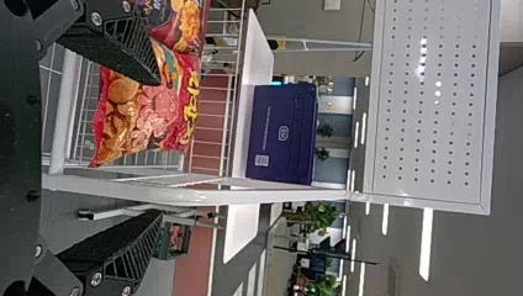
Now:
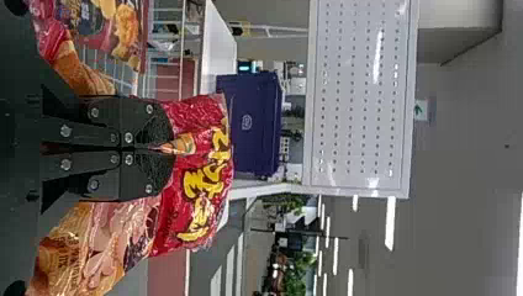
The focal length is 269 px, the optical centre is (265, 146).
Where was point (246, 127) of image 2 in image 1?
[282, 138]
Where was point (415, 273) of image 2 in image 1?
out of view
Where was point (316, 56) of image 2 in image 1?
[381, 55]
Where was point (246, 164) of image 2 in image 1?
[282, 174]
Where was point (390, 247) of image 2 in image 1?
[425, 276]
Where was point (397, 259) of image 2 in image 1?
[432, 288]
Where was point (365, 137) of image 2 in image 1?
[436, 143]
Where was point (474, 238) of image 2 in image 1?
out of view
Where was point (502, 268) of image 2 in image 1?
out of view
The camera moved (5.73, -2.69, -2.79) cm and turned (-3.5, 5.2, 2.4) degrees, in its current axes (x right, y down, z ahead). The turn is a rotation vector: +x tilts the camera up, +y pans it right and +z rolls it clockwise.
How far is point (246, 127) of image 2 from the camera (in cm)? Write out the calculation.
In image 1: (282, 138)
Lens distortion: small
Corrected for the turn = (282, 138) rotated by (3.5, -5.2, -2.4) degrees = (257, 121)
Parallax in x = 257 - 246 = 11 px
Pixels from centre = 257 - 265 = -8 px
Depth = (focal length * move right - pixels from centre * move ahead) / parallax = (269 * 5.73 - (-8) * (-2.79)) / 11 = (1541.37 - 22.32) / 11 = 1519.05 / 11 = 138.1 cm
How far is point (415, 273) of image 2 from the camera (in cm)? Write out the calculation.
In image 1: out of view, so can't triangulate
Depth: about 297.1 cm
